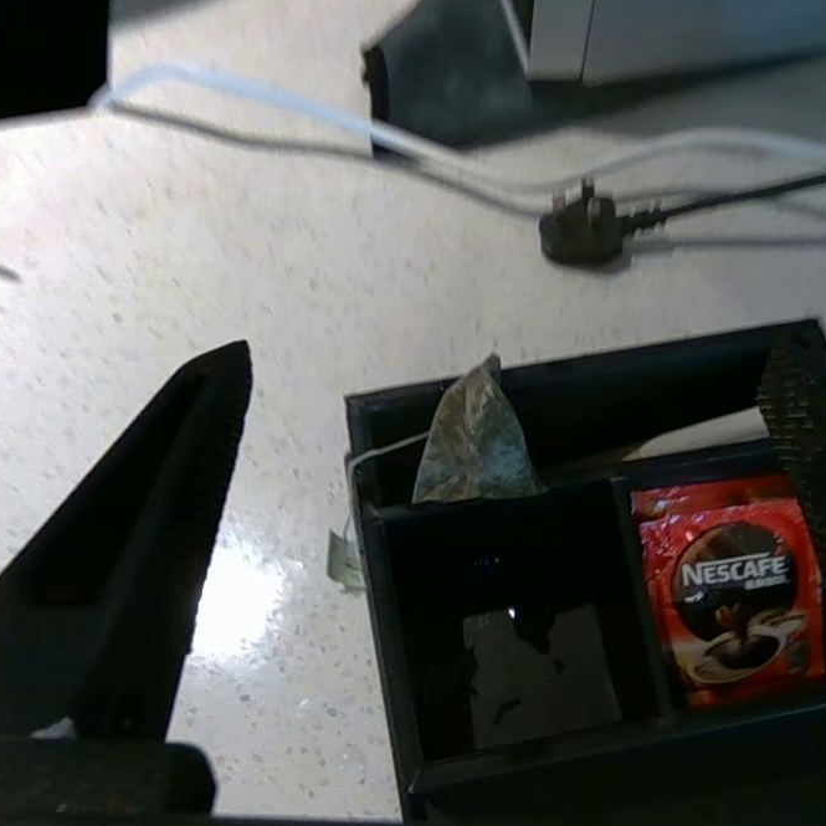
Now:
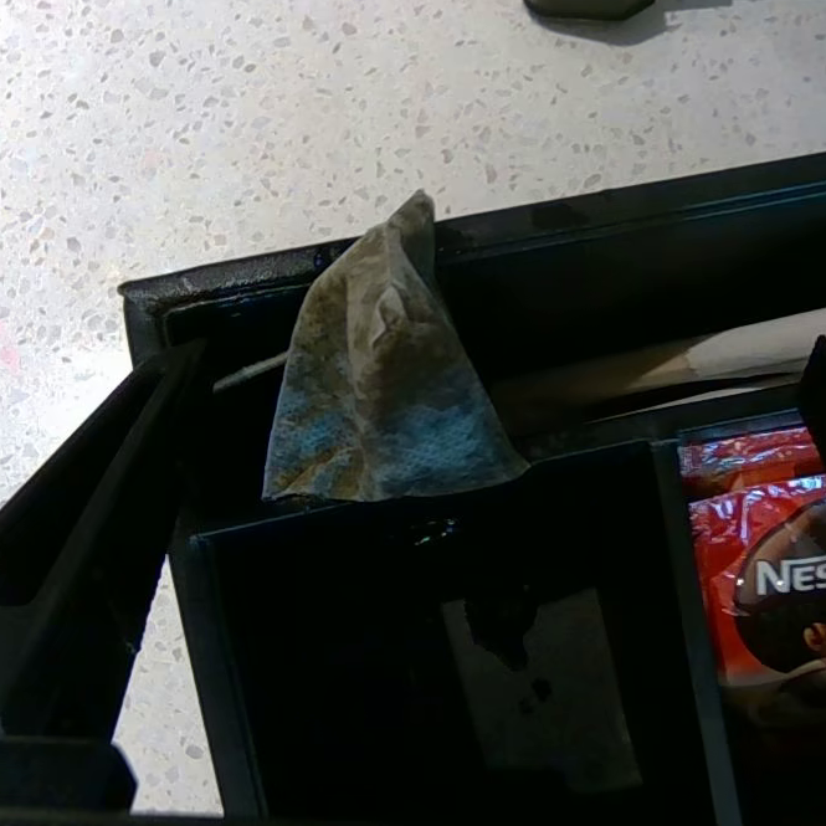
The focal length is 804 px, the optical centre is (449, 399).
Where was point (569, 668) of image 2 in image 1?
[577, 653]
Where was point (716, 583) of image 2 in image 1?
[658, 580]
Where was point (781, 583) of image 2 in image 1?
[697, 578]
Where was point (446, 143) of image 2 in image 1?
[494, 335]
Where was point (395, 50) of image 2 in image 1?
[462, 280]
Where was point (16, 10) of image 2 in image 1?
[228, 255]
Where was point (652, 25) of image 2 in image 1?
[622, 266]
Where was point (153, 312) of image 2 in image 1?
[361, 410]
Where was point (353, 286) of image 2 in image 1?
[468, 389]
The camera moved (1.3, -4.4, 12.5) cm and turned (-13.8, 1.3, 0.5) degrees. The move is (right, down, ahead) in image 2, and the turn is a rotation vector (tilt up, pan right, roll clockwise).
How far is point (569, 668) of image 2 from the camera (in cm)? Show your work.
Match in image 1: (577, 653)
Lens distortion: small
Corrected for the turn = (577, 653) rotated by (13.8, -1.3, -0.5) degrees = (554, 450)
Parallax in y = 450 − 668 = -218 px
Pixels from centre = 450 − 399 = 51 px
Depth = (focal length × move down − pixels from centre × move ahead) ÷ parallax = (804 × (-4.4) − 51 × 12.5) ÷ (-218) = (-3537.6 − 637.5) ÷ (-218) = -4175.1 ÷ (-218) = 19.2 cm
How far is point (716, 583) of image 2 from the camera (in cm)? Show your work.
Match in image 1: (658, 580)
Lens distortion: small
Corrected for the turn = (658, 580) rotated by (13.8, -1.3, -0.5) degrees = (635, 381)
Parallax in y = 381 − 583 = -202 px
Pixels from centre = 381 − 399 = -18 px
Depth = (focal length × move down − pixels from centre × move ahead) ÷ parallax = (804 × (-4.4) − (-18) × 12.5) ÷ (-202) = (-3537.6 − (-225)) ÷ (-202) = -3312.6 ÷ (-202) = 16.4 cm
